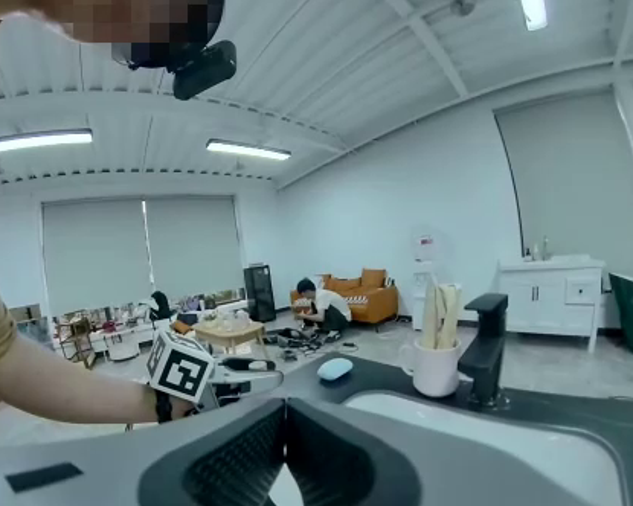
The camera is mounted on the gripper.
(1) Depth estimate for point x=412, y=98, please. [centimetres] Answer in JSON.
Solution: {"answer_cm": 255.0}
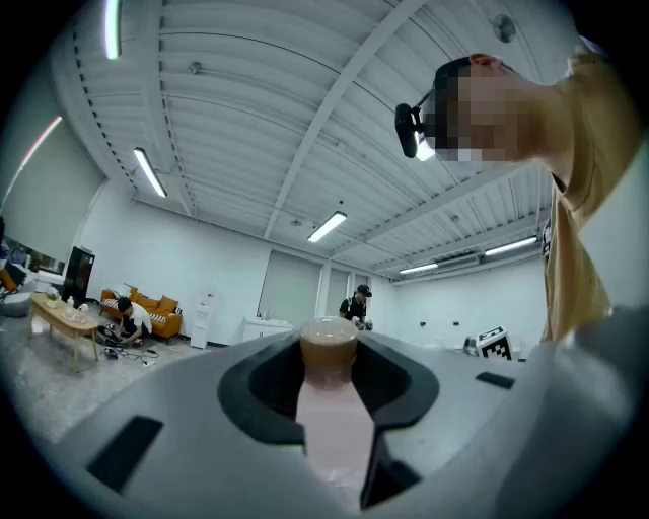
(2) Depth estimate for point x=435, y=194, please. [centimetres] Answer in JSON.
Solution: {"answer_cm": 176.0}
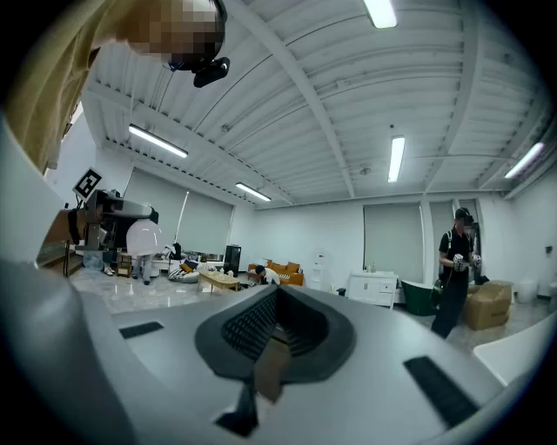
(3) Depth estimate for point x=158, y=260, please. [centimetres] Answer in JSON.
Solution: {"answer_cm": 261.9}
